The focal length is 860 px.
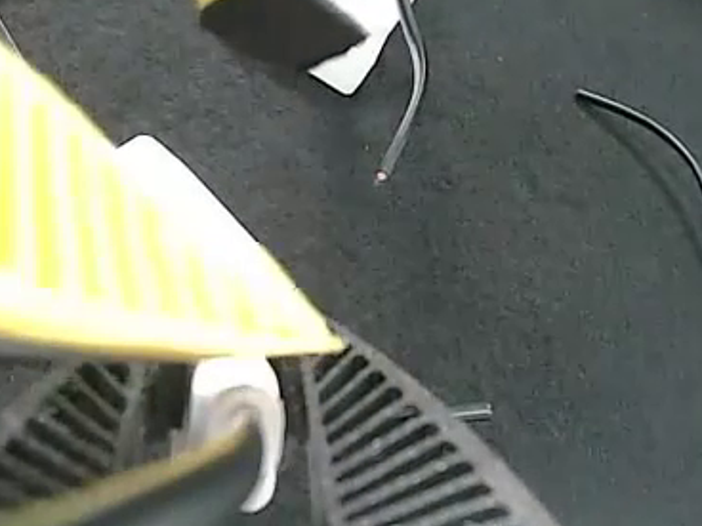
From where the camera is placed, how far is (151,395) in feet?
0.343

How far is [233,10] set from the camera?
104mm

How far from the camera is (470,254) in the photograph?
0.295m

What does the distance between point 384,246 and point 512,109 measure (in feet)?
0.299

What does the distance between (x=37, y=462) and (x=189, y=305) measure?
3.5 centimetres

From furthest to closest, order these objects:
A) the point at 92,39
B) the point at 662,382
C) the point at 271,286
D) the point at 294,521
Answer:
the point at 662,382
the point at 92,39
the point at 294,521
the point at 271,286

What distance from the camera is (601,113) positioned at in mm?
355

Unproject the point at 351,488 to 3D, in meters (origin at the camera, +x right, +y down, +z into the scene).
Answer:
(0.000, 0.023, 0.093)

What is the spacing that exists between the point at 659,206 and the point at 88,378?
28.7 cm

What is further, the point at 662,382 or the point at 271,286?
the point at 662,382

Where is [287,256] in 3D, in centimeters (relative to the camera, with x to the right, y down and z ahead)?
(-2.0, -0.2, 26.5)

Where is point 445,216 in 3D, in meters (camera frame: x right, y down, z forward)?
(0.032, -0.016, 0.298)

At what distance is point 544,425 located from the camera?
278mm

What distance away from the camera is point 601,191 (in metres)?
0.335

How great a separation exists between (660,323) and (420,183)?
9.9 centimetres

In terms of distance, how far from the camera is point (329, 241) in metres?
0.274

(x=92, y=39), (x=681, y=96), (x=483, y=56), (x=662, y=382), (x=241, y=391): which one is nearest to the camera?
(x=241, y=391)

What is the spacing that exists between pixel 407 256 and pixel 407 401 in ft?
0.599

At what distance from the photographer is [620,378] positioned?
29.9 cm

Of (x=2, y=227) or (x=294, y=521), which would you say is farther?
(x=294, y=521)

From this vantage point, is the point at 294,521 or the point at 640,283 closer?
the point at 294,521

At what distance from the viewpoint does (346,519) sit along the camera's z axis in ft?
0.295
